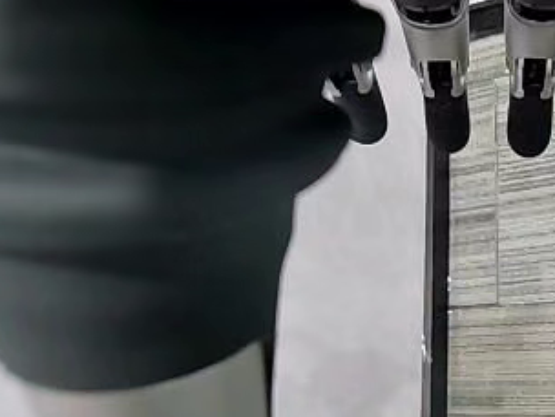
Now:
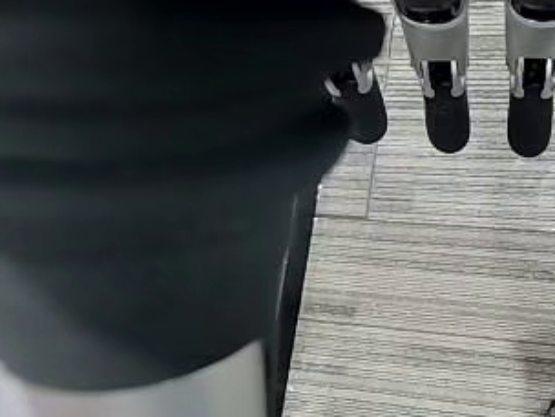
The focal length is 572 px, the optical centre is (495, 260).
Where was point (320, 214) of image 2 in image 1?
[453, 307]
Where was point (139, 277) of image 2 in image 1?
on the gripper
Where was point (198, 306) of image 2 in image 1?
on the gripper
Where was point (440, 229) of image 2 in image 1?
out of view
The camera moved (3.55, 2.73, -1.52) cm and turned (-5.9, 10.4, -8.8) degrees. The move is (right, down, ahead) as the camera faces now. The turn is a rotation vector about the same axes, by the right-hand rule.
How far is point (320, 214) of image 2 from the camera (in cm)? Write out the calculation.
Match in image 1: (453, 307)
Lens distortion: small
Corrected for the turn = (453, 307) rotated by (5.9, -10.4, 8.8) degrees = (344, 233)
Shift in x = 344 - 320 = 24 px
Pixels from centre = 344 - 495 = -151 px
Depth = (focal length * move right - pixels from centre * move ahead) / shift = (572 * 3.55 - (-151) * (-1.52)) / 24 = (2030.6 - 229.52) / 24 = 1801.08 / 24 = 75.0 cm
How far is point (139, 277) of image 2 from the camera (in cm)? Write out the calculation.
Match in image 1: it moves with the camera, so can't triangulate
Depth ~ 5.9 cm
